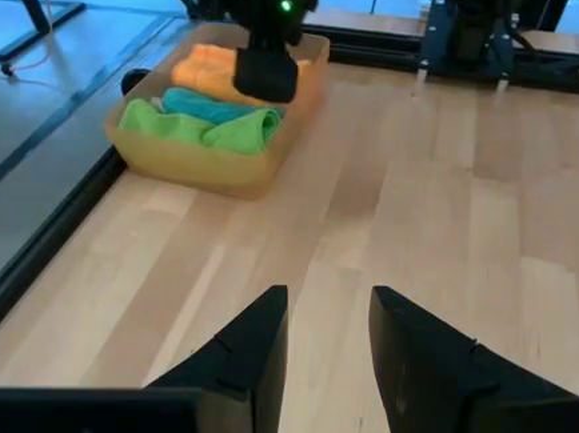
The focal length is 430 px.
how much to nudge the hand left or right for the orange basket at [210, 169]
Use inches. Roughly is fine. 4 inches left.
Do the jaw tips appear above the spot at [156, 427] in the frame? Yes.
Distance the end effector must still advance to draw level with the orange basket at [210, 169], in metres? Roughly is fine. 0.34 metres.
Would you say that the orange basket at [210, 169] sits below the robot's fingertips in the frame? No.
